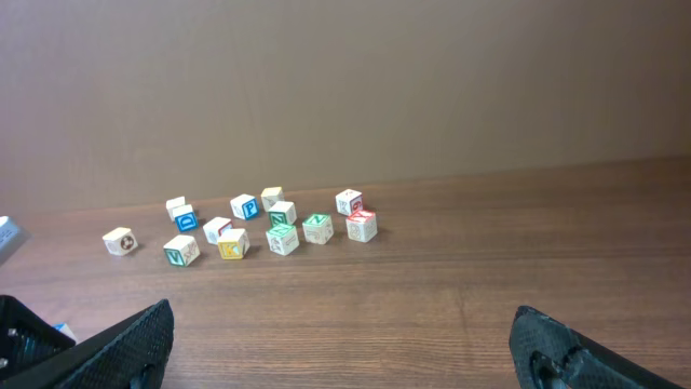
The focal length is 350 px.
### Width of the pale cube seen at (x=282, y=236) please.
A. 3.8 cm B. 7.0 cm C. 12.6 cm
A. 3.8 cm

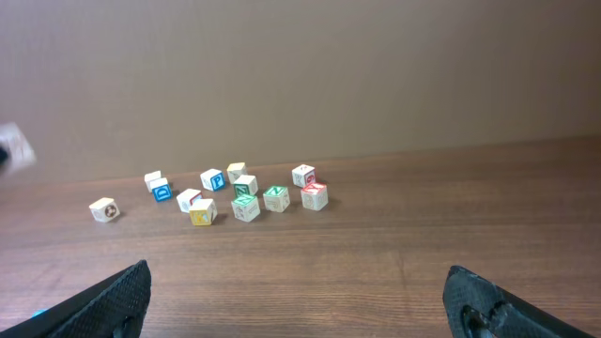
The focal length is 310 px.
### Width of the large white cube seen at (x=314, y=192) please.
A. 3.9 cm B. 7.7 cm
A. 3.9 cm

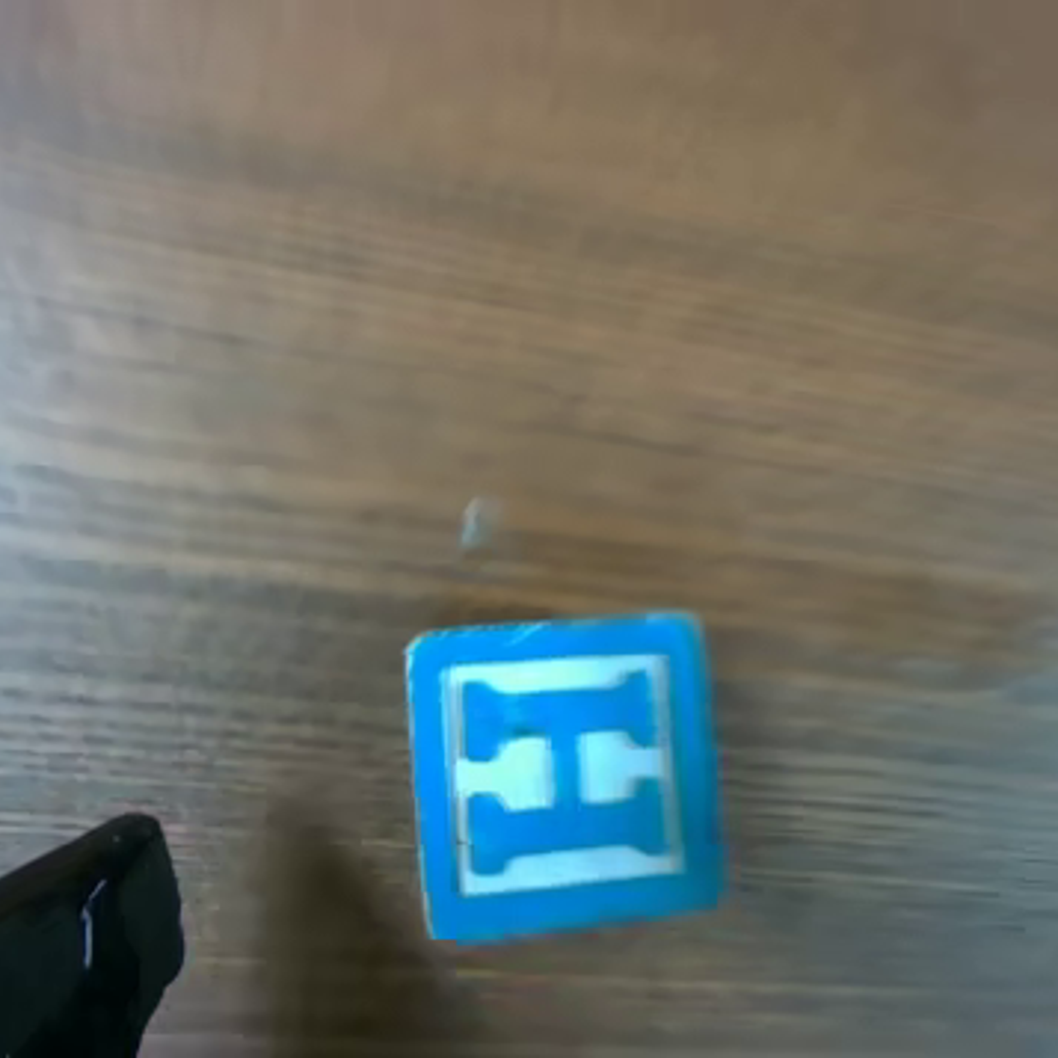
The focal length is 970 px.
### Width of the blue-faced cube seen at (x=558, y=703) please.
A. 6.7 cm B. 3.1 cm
B. 3.1 cm

